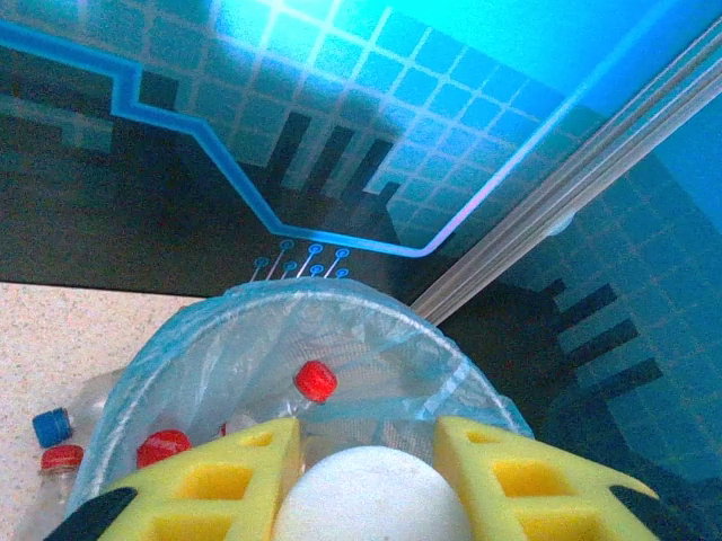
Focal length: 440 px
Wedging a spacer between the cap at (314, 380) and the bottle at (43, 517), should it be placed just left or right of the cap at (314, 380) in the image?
left
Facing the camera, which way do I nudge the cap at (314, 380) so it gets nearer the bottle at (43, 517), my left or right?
right
